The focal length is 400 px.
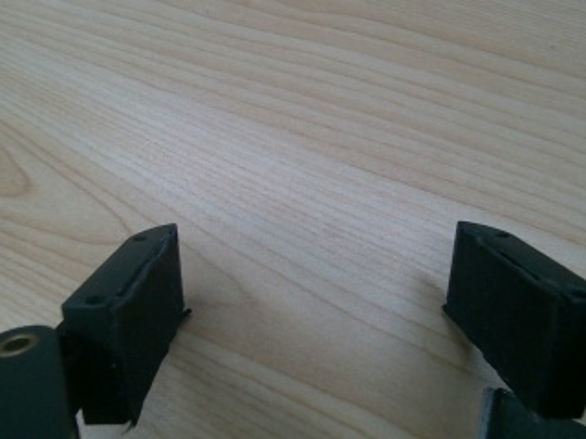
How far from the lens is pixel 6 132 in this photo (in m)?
0.134

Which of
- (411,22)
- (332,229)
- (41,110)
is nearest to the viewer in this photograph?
(332,229)

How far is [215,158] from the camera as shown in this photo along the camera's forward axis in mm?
131

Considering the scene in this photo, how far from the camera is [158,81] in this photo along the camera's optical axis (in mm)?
148

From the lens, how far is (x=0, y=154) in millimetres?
129

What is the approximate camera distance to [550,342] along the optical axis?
6.3 cm

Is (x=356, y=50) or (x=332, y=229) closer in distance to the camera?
(x=332, y=229)

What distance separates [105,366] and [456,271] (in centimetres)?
7.1

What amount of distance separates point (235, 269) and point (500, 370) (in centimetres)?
6.8

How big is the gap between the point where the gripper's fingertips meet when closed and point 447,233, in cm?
4.1

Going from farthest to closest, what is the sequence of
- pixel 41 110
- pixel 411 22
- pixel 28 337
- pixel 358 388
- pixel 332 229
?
pixel 411 22 → pixel 41 110 → pixel 332 229 → pixel 358 388 → pixel 28 337

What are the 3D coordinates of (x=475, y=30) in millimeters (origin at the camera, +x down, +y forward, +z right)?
(-79, 167, 76)

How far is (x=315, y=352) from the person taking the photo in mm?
102

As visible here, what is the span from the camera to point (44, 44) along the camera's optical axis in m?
0.157

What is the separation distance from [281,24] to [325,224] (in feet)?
0.316

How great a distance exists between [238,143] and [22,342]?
0.090 m

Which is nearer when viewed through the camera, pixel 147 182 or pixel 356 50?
pixel 147 182

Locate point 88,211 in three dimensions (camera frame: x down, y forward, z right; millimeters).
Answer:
(-3, 120, -62)

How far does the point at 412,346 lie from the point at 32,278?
10.5 centimetres

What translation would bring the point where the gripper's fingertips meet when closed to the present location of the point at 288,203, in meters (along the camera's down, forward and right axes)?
(-0.011, 0.010, -0.007)

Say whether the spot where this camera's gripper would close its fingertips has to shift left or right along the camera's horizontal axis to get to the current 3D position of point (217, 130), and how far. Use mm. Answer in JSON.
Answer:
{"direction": "left", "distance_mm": 32}

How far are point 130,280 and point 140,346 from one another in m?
0.012

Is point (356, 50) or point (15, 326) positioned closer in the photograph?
point (15, 326)

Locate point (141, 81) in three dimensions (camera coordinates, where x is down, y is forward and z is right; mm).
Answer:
(-52, 148, -57)

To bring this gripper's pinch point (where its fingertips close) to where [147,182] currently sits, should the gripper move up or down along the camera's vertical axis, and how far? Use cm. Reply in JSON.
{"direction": "up", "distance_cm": 1.8}

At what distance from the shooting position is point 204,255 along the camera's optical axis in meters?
0.114

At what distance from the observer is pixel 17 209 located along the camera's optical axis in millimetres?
119
